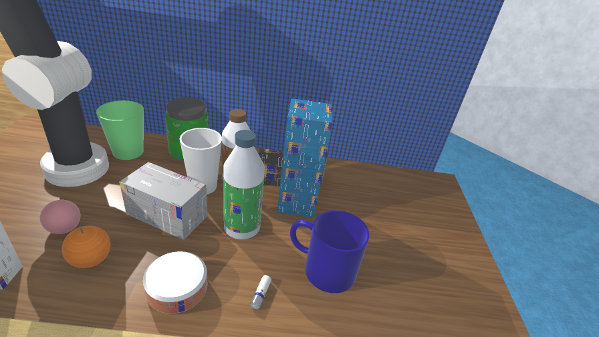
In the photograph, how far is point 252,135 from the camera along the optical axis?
53.6cm

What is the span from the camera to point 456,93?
0.884 m

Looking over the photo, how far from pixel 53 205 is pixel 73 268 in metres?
0.103

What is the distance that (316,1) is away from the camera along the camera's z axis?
786 mm

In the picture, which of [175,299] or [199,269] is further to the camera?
[199,269]

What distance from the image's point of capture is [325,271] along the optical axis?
52.9 cm

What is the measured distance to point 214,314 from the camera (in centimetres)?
50.3

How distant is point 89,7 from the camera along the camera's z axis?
0.826 meters

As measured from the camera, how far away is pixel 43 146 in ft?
2.496

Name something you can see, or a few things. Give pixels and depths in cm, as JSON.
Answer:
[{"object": "cup", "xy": [202, 158], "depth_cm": 63.8}, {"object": "box", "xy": [304, 156], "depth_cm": 60.4}, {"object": "battery", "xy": [261, 292], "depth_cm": 52.3}, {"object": "ball", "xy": [60, 216], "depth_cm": 55.4}]

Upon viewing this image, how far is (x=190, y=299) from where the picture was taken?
0.489 metres

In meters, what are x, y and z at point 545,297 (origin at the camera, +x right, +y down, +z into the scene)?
(1.050, 0.553, 1.561)

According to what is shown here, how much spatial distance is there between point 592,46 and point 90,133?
2409mm

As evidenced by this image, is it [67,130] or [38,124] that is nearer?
[67,130]

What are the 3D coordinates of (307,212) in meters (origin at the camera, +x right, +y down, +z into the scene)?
(0.014, 0.081, 0.674)

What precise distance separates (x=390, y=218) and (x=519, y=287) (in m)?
1.252

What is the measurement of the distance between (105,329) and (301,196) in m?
0.349

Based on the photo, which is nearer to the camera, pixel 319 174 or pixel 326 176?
pixel 319 174
